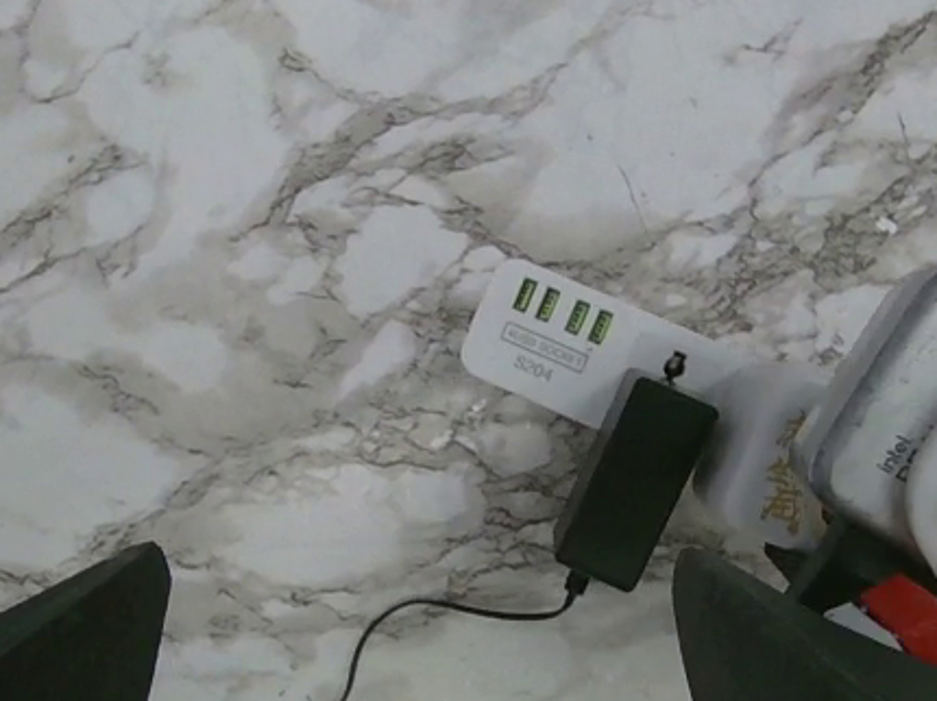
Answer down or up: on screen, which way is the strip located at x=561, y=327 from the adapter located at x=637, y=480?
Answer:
up
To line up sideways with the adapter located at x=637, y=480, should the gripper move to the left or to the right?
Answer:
right
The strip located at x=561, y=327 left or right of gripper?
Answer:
right
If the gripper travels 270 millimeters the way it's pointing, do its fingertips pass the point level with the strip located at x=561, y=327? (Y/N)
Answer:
Y
